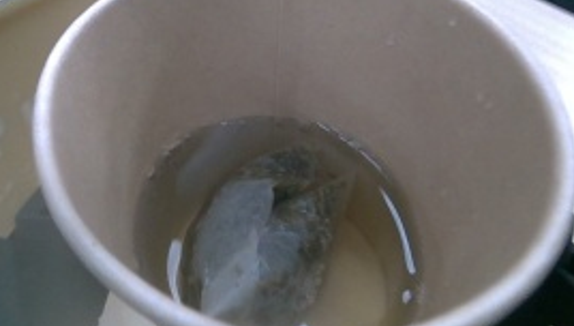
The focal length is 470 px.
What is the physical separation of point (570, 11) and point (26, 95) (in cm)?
89.8

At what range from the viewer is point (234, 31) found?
0.341 ft

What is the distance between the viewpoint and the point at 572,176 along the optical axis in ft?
0.22

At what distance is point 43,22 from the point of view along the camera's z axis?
8.8 cm

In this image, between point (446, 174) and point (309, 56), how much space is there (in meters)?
0.04

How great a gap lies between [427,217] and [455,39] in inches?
1.55

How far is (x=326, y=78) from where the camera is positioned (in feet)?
0.39

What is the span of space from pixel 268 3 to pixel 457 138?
47mm

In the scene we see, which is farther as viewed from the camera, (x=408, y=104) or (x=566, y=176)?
(x=408, y=104)

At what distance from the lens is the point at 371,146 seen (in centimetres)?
12.7

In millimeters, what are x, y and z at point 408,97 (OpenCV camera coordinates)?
(25, -14, 102)

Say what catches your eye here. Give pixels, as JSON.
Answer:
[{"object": "tea bag", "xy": [268, 234]}]

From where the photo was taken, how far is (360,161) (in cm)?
13.3

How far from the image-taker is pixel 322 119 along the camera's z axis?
135mm

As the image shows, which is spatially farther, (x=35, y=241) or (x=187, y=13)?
(x=187, y=13)

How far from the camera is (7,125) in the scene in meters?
0.10

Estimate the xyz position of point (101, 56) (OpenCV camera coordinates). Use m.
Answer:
(-0.033, -0.019, 0.078)

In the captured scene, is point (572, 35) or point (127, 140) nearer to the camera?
point (127, 140)
